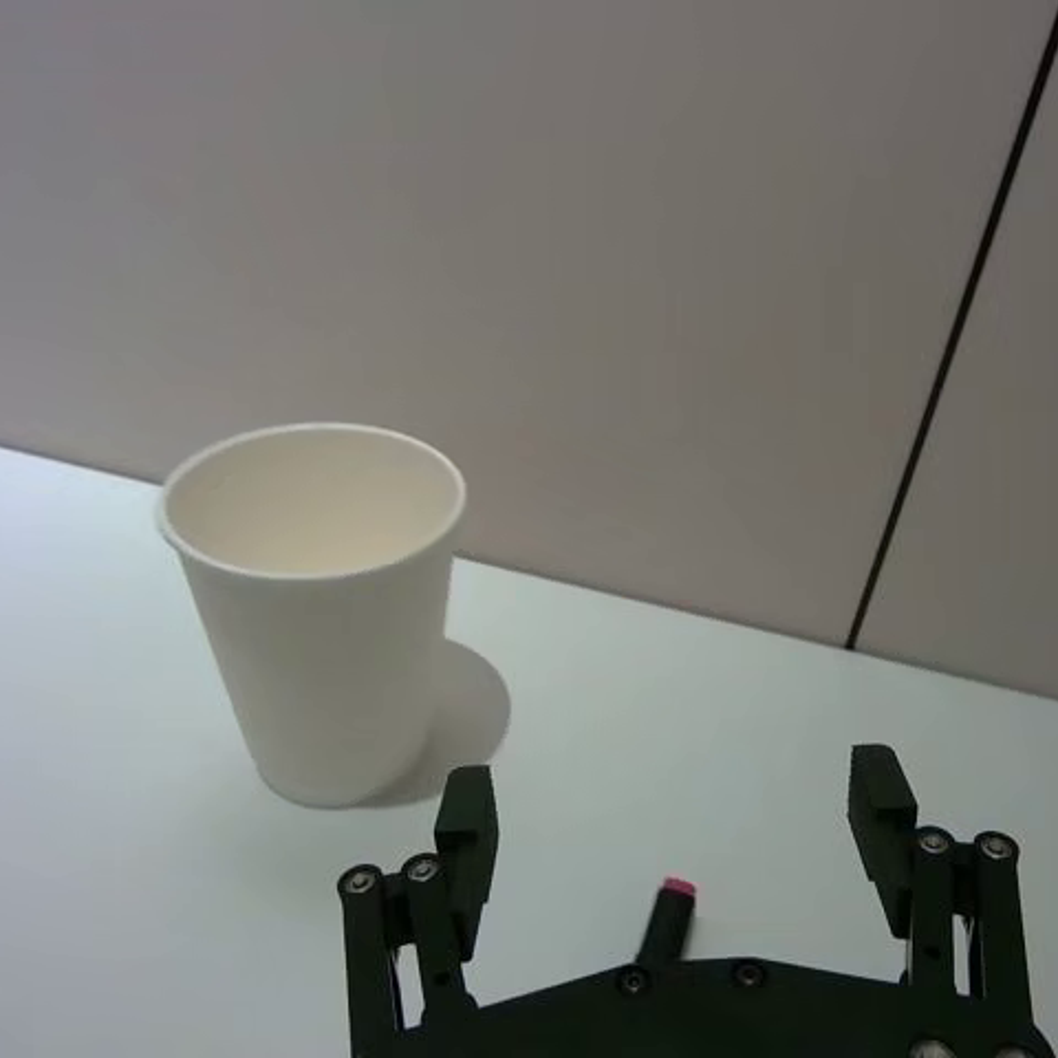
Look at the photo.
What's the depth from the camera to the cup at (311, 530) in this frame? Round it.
From the viewpoint of this photo, the cup at (311, 530) is 31 cm away.

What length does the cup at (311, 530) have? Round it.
The physical length of the cup at (311, 530) comes to roughly 13 cm.

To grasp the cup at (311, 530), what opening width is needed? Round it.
To grasp the cup at (311, 530), the gripper must open about 8 cm.

